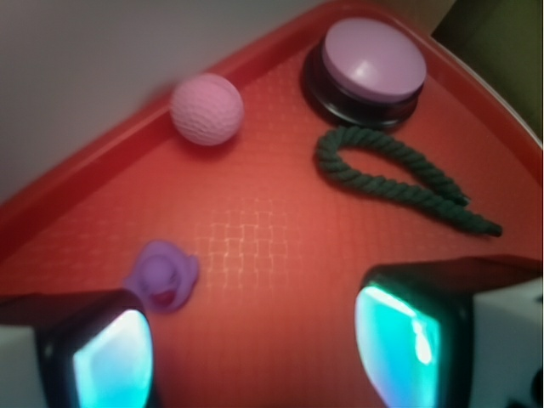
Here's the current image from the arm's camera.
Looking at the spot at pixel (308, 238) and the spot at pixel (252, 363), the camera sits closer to the spot at pixel (252, 363).
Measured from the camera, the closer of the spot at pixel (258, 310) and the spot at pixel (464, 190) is the spot at pixel (258, 310).
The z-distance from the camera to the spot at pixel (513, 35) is 21 cm.
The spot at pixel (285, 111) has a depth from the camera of 19 cm.
